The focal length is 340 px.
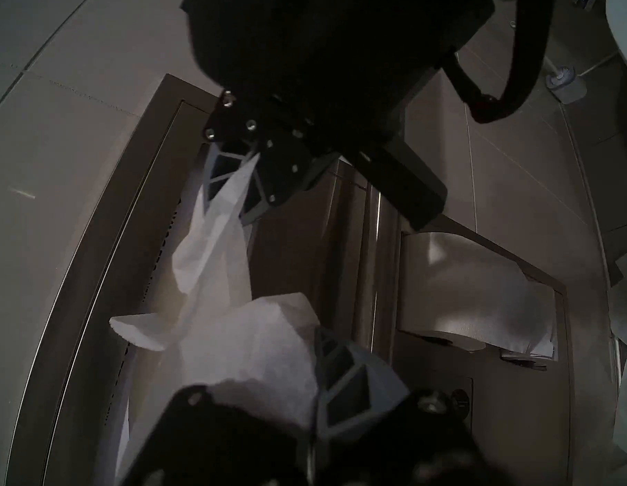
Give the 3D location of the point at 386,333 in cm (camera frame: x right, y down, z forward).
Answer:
(6.3, 7.7, 28.1)

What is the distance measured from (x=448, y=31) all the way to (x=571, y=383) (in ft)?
2.286

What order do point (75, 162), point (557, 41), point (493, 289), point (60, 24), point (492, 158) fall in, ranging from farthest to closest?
point (557, 41) > point (492, 158) > point (493, 289) > point (60, 24) > point (75, 162)

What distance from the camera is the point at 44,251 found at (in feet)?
0.756

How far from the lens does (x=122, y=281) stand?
249 millimetres

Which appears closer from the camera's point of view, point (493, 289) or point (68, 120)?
point (68, 120)

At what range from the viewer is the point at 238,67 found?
0.074 m

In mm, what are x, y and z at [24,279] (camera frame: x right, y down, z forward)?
(-213, 27, 218)

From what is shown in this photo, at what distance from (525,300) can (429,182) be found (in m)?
0.377

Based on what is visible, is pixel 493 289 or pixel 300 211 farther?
pixel 493 289

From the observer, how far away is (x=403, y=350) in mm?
369

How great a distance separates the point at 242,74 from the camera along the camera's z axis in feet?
0.246

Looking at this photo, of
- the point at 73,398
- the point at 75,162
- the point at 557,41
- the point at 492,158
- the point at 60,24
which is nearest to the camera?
the point at 73,398

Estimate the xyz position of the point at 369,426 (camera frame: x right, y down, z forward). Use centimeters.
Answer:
(1.3, 4.1, 7.2)

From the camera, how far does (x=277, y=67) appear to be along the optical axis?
0.073 m

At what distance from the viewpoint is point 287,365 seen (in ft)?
0.323

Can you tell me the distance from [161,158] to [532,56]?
0.291m

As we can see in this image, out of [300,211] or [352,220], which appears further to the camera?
[352,220]

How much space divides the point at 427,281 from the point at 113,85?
386 mm

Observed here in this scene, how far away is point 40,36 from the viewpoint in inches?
10.49

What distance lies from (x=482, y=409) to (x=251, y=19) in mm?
487

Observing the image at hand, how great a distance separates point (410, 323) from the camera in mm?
369

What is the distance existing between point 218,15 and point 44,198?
26.2 cm
